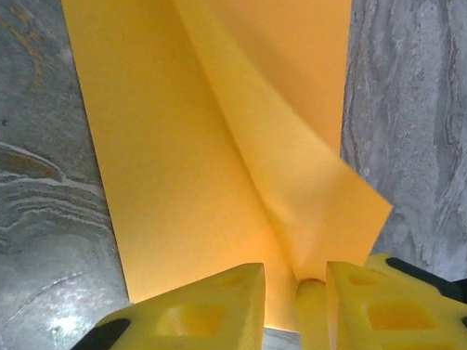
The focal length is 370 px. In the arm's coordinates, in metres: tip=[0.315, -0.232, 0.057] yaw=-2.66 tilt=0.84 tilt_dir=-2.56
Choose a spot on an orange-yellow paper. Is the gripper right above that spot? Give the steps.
Orange-yellow paper: at (211, 43)
Where the gripper would land: (202, 224)
Gap right in the picture ≈ 0.006 m
Gap up in the picture ≈ 0.058 m
Picture right, in the arm's axes = (cos(yaw), sin(yaw)) = (cos(-2.66), sin(-2.66)) = (-0.886, -0.463)
Picture up, in the arm's axes = (-sin(yaw), cos(yaw)) = (0.463, -0.886)
Move = gap right × picture right + gap up × picture up = 0.006 × (-0.886, -0.463) + 0.058 × (0.463, -0.886) = (0.022, -0.054) m
New position = tip + move = (0.315, -0.232) + (0.022, -0.054) = (0.337, -0.286) m
Distance to move = √(0.022² + (-0.054)²) = 0.058 m
Lined up (within 0.02 m)? 0.058 ≥ 0.02, so no
